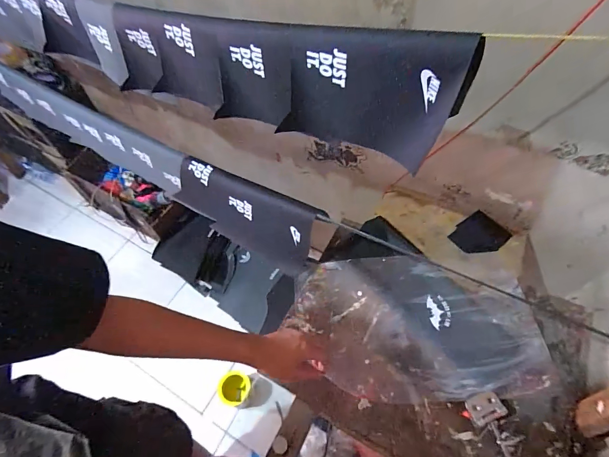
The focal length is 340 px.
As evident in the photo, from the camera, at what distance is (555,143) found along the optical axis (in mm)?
638

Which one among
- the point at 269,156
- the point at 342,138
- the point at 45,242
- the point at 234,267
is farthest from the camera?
the point at 234,267

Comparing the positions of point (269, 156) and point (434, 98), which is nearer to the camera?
point (434, 98)

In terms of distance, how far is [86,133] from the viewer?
1081 mm

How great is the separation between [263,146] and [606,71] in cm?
90.5

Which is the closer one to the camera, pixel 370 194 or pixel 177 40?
pixel 177 40

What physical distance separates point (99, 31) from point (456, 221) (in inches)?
38.24

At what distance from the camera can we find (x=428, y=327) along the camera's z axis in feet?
2.307

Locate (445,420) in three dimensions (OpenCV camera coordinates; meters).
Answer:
(0.261, 0.354, 0.621)

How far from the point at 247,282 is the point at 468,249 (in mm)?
1016

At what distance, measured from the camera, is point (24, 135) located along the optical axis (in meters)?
1.712

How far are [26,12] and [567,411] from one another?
1.552 m

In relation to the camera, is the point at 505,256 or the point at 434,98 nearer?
the point at 434,98

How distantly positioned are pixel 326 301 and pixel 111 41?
0.770 meters

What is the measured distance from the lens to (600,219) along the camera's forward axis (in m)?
0.718

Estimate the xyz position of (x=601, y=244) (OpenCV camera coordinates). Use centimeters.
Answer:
(66.5, 3.6, 75.4)

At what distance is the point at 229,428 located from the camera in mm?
1188

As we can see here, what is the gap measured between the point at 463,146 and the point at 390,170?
23.1 centimetres

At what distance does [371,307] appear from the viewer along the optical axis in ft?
2.426

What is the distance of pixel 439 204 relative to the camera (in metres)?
0.884

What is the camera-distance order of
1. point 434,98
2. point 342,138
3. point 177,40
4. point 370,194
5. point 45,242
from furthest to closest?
point 370,194
point 177,40
point 342,138
point 434,98
point 45,242

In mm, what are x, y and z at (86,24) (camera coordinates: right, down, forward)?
(-516, -483, 799)

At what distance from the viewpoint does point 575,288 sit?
0.876 meters
